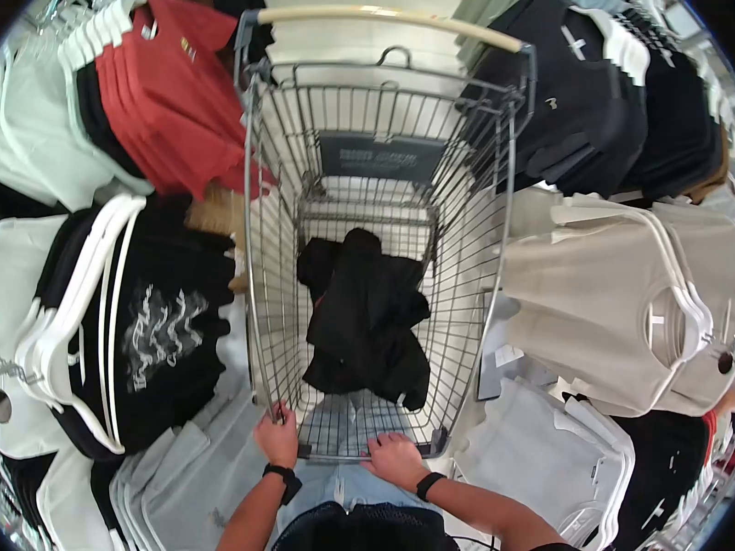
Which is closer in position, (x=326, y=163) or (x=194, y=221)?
(x=326, y=163)

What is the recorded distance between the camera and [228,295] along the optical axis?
906mm

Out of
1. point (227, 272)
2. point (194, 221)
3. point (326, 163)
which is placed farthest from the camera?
point (227, 272)

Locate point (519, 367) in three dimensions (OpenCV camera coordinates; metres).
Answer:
(0.871, 0.511, 1.378)

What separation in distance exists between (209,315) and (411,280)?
63.3cm

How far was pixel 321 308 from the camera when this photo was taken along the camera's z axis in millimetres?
711

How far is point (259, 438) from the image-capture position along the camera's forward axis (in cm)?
45.0

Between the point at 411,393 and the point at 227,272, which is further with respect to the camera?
the point at 227,272

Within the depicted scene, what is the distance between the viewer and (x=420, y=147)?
648 millimetres

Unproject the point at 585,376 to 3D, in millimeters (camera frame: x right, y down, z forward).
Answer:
(608, 272, 572)

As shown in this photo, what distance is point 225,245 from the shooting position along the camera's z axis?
2.864 feet

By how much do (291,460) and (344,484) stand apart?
0.126 meters

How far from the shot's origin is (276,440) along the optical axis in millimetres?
451

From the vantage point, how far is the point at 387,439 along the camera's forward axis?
52.2 centimetres

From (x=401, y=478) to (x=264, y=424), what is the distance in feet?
0.973

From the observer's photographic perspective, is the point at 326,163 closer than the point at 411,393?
Yes

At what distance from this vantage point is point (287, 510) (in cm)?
43.2

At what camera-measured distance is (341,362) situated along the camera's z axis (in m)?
0.711

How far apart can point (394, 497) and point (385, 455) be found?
9.6 centimetres

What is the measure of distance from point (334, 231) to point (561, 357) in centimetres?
77.6

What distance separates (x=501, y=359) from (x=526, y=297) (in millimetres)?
294

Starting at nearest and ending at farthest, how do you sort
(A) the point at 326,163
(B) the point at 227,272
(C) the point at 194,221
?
(A) the point at 326,163, (C) the point at 194,221, (B) the point at 227,272

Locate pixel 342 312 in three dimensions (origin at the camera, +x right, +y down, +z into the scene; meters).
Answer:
(-0.062, 0.094, 0.706)
